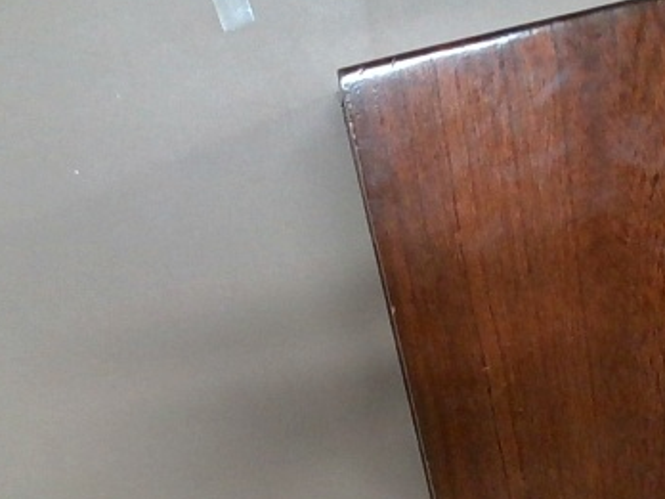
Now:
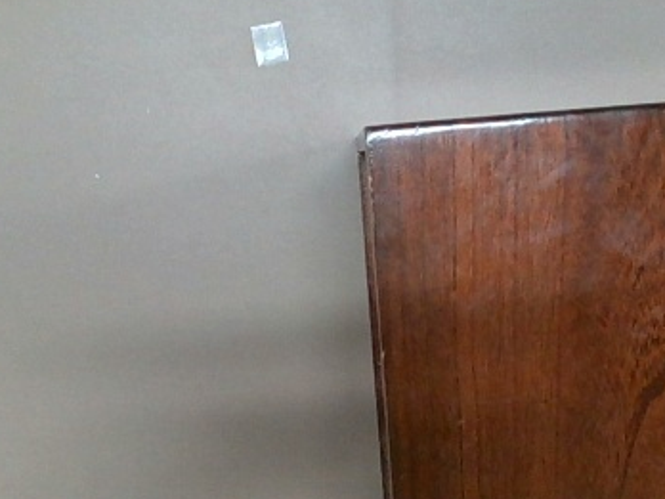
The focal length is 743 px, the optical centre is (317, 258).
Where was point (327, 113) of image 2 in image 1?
[304, 70]
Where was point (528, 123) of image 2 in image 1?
[512, 39]
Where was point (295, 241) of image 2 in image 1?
[290, 209]
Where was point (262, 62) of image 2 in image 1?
[228, 26]
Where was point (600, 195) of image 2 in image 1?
[602, 105]
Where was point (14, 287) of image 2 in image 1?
[11, 299]
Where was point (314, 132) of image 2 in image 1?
[293, 92]
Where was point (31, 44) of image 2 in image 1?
out of view
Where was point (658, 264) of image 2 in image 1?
out of view
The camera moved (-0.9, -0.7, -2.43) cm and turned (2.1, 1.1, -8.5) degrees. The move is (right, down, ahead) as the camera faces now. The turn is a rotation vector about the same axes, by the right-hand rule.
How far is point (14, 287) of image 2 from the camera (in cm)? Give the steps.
Match in image 1: (11, 299)
Lens distortion: small
Corrected for the turn = (11, 299) rotated by (-2.1, -1.1, 8.5) degrees = (-11, 279)
Disparity in x = -11 - 14 = -25 px
Pixels from centre = -11 - 317 = -328 px
Depth = (focal length * move right - pixels from centre * move ahead) / disparity = (743 * (-0.9) - (-328) * (-2.43)) / (-25) = (-668.7 - 797.04) / (-25) = -1465.74 / (-25) = 58.6 cm
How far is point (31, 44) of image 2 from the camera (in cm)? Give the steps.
Match in image 1: out of view, so can't triangulate
Depth ~ 55.8 cm
